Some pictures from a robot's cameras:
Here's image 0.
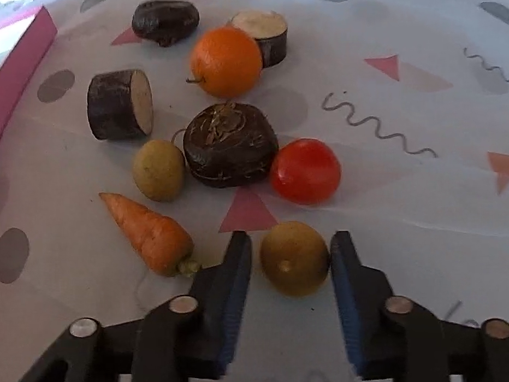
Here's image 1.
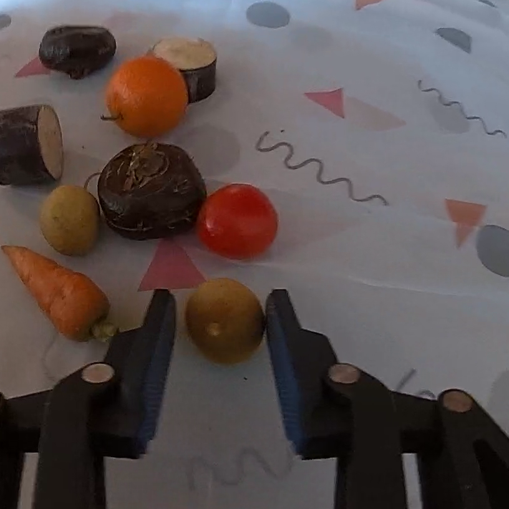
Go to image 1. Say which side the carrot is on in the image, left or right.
left
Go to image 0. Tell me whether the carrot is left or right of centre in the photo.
left
